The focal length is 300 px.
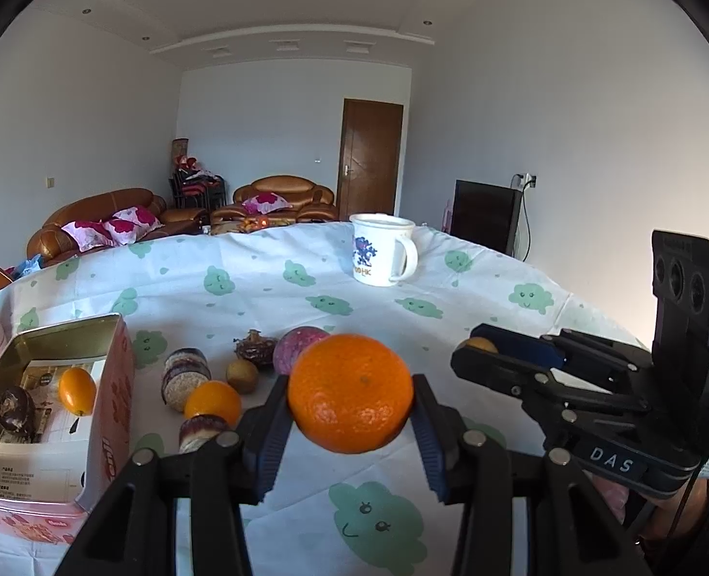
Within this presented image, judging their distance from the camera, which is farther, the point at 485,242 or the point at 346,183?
the point at 346,183

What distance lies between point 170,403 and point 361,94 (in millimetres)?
4626

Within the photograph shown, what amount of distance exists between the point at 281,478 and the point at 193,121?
16.281 ft

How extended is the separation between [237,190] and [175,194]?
91.7 cm

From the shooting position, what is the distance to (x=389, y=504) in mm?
133

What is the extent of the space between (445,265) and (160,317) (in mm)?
433

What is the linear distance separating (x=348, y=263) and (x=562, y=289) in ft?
1.144

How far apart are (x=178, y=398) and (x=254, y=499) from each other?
0.147 m

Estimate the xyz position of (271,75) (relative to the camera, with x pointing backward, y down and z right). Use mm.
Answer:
(-3453, -3188, -1203)

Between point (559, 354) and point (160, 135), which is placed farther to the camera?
point (160, 135)

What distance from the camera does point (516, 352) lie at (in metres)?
0.153

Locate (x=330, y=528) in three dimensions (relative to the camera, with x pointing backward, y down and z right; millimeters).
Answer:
(-116, 125, -12)

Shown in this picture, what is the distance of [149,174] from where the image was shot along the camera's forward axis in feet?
10.074

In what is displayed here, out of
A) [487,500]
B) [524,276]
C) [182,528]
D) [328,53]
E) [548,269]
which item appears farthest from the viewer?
[328,53]

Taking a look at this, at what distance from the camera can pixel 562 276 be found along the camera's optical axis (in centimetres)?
119.9

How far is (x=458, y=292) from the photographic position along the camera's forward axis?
0.427m

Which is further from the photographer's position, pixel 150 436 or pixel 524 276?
pixel 524 276

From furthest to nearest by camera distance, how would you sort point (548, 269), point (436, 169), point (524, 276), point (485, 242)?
1. point (436, 169)
2. point (485, 242)
3. point (548, 269)
4. point (524, 276)

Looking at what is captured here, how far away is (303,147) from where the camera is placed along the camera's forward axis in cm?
392.4

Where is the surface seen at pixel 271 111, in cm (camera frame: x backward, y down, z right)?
(-366.7, -260.7, -119.0)

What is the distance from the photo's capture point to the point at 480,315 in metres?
0.372

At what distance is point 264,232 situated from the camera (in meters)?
0.485

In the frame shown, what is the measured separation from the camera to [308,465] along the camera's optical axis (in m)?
0.155
